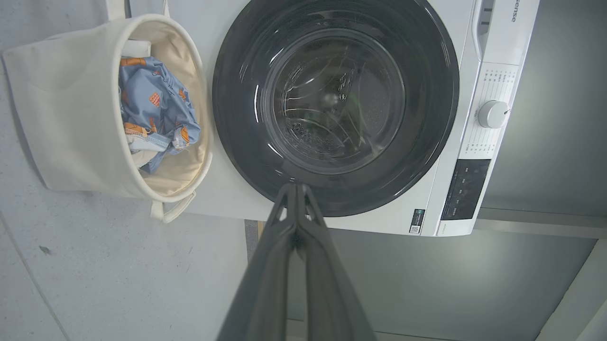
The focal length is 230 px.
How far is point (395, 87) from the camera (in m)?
0.470
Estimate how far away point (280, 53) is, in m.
0.482
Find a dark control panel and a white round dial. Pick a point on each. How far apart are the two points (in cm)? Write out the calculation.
Dark control panel: pixel (462, 189), depth: about 49.8 cm
White round dial: pixel (492, 114), depth: about 42.4 cm
Offset across the image: about 14.8 cm
Depth offset = 49.8 - 42.4 = 7.4 cm
Total distance = sqrt(offset across the image^2 + depth offset^2) = sqrt(14.8^2 + 7.4^2) = 16.5 cm
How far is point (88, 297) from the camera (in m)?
0.476
